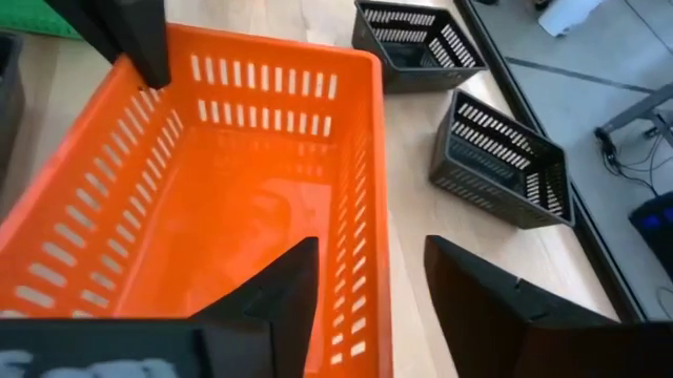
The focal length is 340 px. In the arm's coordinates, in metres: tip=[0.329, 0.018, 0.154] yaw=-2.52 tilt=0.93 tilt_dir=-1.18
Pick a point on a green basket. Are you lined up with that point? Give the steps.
Green basket: at (24, 21)
Spot straight below the gripper: (366, 253)
Offset right in the image ~ -0.234 m
Offset up in the image ~ 0.217 m
Image right, in the arm's axes = (cos(yaw), sin(yaw)) = (cos(-2.52), sin(-2.52)) = (-0.813, -0.582)
Image up, in the arm's axes = (-sin(yaw), cos(yaw)) = (0.582, -0.813)
Move = offset right * image right + offset up * image up = -0.234 * (-0.813, -0.582) + 0.217 * (0.582, -0.813) = (0.317, -0.040) m
Target = tip + move = (0.329, 0.018) + (0.317, -0.040) = (0.646, -0.022) m
Distance to move = sqrt(0.317**2 + (-0.040)**2) = 0.320 m
Lined up (within 0.02 m)? 0.320 >= 0.02, so no
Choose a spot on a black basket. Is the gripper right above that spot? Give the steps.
Black basket: at (498, 166)
Spot straight below the gripper: (366, 253)
Offset right in the image ~ 0.249 m
Offset up in the image ~ 0.202 m
Image right, in the arm's axes = (cos(yaw), sin(yaw)) = (cos(-2.52), sin(-2.52)) = (-0.813, -0.582)
Image up, in the arm's axes = (-sin(yaw), cos(yaw)) = (0.582, -0.813)
Move = offset right * image right + offset up * image up = 0.249 * (-0.813, -0.582) + 0.202 * (0.582, -0.813) = (-0.085, -0.309) m
Target = tip + move = (0.329, 0.018) + (-0.085, -0.309) = (0.244, -0.291) m
Distance to move = sqrt((-0.085)**2 + (-0.309)**2) = 0.320 m
Lined up (within 0.02 m)? 0.320 >= 0.02, so no
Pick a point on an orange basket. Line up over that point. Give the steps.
Orange basket: at (206, 169)
Spot straight below the gripper: (366, 253)
Offset right in the image ~ -0.064 m
Offset up in the image ~ 0.068 m
Image right, in the arm's axes = (cos(yaw), sin(yaw)) = (cos(-2.52), sin(-2.52)) = (-0.813, -0.582)
Image up, in the arm's axes = (-sin(yaw), cos(yaw)) = (0.582, -0.813)
Move = offset right * image right + offset up * image up = -0.064 * (-0.813, -0.582) + 0.068 * (0.582, -0.813) = (0.092, -0.018) m
Target = tip + move = (0.329, 0.018) + (0.092, -0.018) = (0.421, 0.000) m
Distance to move = sqrt(0.092**2 + (-0.018)**2) = 0.094 m
Lined up already (within 0.02 m)? 0.094 >= 0.02, so no
